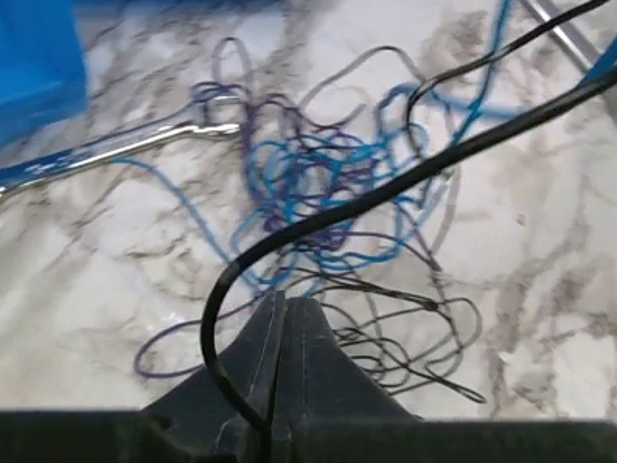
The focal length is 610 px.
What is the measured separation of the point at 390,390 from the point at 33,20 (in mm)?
224

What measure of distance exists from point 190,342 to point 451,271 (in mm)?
142

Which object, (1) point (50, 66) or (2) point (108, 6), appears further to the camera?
(2) point (108, 6)

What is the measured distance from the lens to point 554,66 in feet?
1.338

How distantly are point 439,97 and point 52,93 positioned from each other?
0.221 m

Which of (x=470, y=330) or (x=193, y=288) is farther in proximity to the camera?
(x=470, y=330)

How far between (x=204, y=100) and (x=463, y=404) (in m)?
0.205

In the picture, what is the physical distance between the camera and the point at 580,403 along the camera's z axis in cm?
31.4

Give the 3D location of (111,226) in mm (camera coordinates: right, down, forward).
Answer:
(-92, -2, 286)

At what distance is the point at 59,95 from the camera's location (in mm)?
257

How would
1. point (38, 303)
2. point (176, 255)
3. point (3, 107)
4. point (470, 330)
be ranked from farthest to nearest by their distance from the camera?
point (470, 330) → point (176, 255) → point (38, 303) → point (3, 107)

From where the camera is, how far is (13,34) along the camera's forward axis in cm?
29.5

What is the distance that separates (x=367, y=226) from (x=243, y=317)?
0.084 m

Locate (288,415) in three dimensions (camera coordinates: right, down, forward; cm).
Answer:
(-0.3, 2.4, 7.8)

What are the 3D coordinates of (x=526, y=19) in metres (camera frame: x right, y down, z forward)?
(0.151, -0.147, 0.418)

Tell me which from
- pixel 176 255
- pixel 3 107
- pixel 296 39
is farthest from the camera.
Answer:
pixel 296 39

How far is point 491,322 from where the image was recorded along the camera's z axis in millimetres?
319

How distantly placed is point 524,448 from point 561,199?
36.1cm

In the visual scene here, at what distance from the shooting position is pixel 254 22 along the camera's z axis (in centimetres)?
35.5

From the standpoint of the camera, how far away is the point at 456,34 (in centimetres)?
39.4

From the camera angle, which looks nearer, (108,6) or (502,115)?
(108,6)

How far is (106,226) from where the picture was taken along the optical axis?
0.286m

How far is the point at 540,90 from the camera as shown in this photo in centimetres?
39.5
